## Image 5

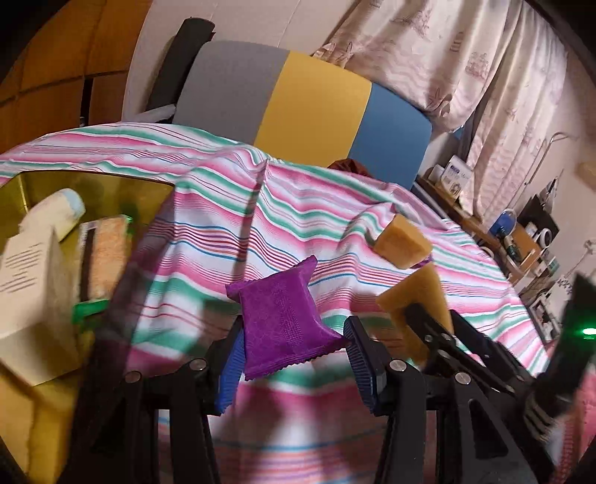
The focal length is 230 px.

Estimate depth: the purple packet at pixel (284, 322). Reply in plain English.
About 10.5cm from the camera.
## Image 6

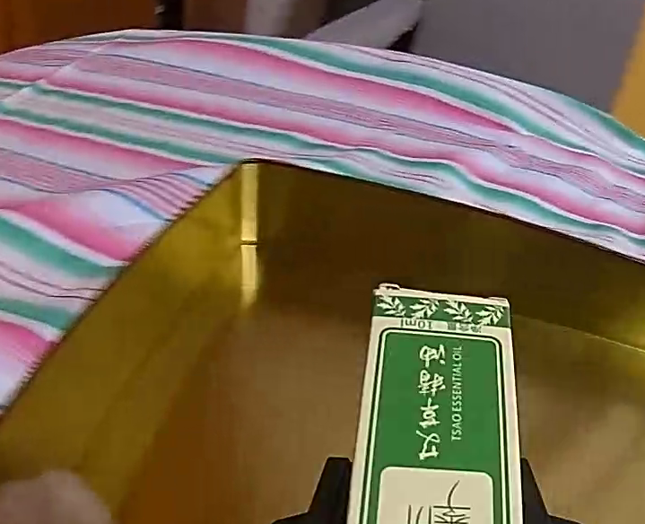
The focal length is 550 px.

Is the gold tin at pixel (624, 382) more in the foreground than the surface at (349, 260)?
Yes.
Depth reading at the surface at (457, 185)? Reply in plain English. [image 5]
100.4cm.
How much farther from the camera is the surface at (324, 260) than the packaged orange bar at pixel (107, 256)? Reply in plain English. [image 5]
Close to 12.0cm.
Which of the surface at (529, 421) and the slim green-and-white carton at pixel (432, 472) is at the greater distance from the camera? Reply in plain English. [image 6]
Probably the surface at (529, 421).
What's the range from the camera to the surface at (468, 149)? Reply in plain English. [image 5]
It's about 95.0cm away.
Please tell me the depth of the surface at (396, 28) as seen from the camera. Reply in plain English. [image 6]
79.7cm or so.
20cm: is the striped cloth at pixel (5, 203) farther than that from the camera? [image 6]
Yes.
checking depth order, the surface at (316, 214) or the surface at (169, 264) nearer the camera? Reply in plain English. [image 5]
The surface at (169, 264) is the nearer one.
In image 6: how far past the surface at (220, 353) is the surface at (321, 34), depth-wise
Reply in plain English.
Roughly 43.2cm.
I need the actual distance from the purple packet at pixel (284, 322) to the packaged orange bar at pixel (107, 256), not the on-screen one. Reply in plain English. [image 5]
approx 14.2cm
